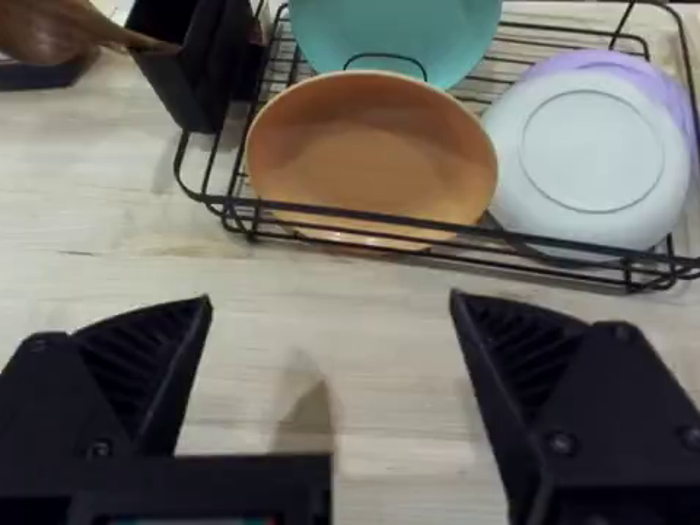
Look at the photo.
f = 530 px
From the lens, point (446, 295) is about 44.4 centimeters away.
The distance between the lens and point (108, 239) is 45.8 centimeters.
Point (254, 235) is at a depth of 46.1 centimeters.
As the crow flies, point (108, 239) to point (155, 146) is 10.4 centimeters.
